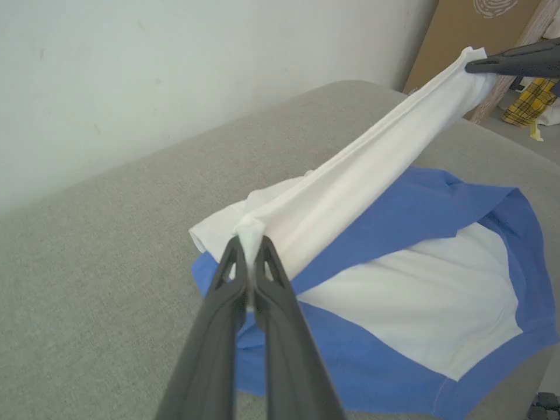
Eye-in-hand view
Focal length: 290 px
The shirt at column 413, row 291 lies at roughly 26.1 centimeters from the camera.
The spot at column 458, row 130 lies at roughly 48.8 centimeters from the camera.
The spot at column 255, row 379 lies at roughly 20.3 centimeters from the camera.
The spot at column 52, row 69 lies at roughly 32.9 centimeters from the camera.
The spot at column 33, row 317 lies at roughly 21.7 centimeters from the camera.
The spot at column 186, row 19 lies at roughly 40.7 centimeters from the camera.
